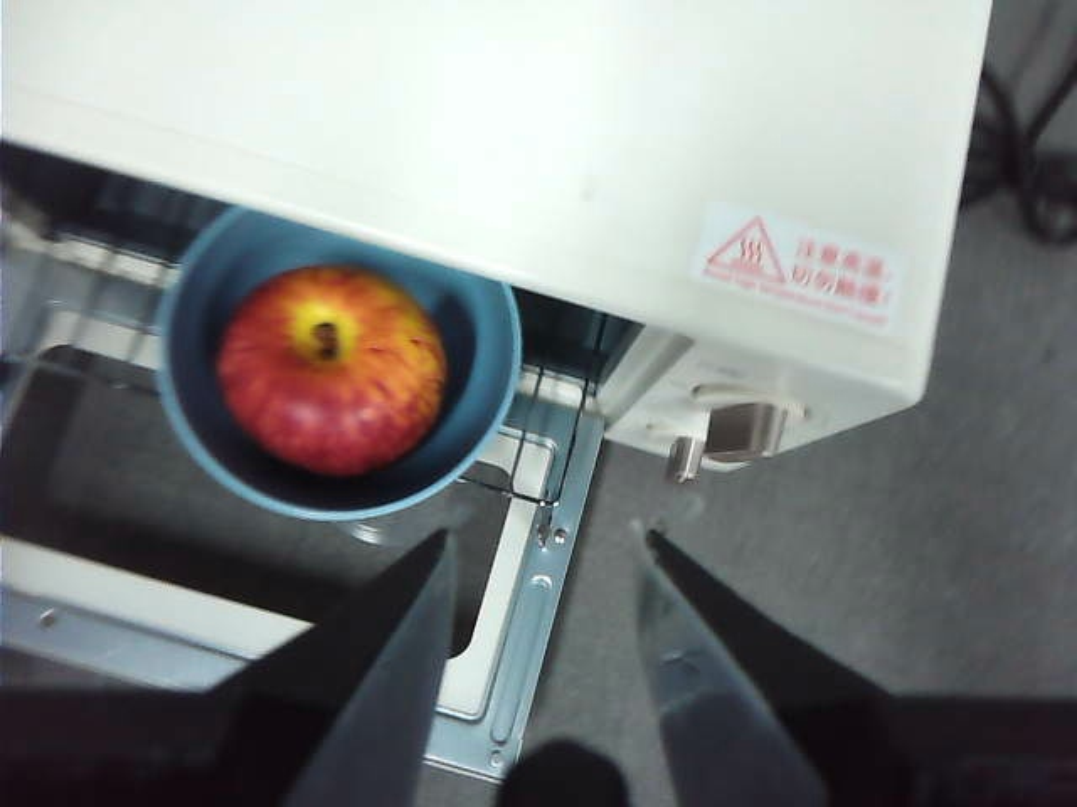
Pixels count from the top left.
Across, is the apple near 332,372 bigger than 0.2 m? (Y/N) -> N
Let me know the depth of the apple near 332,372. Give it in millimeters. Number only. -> 243
